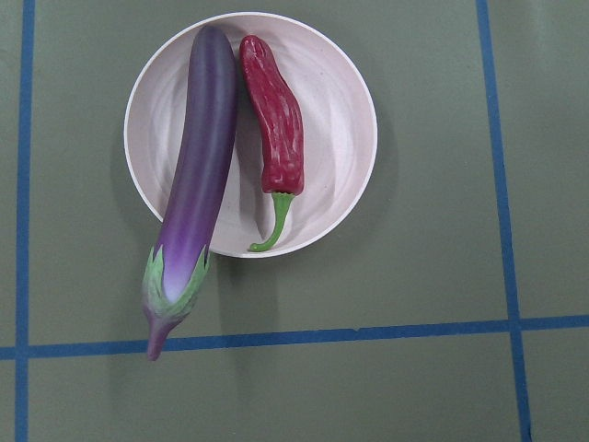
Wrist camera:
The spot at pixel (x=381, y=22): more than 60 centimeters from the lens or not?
no

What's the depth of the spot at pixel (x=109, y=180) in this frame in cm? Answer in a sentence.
In camera coordinates, the spot at pixel (x=109, y=180) has a depth of 35.8 centimeters.

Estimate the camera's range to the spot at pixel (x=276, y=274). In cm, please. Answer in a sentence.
The spot at pixel (x=276, y=274) has a depth from the camera of 35.5 centimeters.

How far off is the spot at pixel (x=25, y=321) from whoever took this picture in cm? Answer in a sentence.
From the viewpoint of this photo, the spot at pixel (x=25, y=321) is 34.4 centimeters away.

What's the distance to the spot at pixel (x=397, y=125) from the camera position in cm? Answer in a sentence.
The camera is separated from the spot at pixel (x=397, y=125) by 37.1 centimeters.

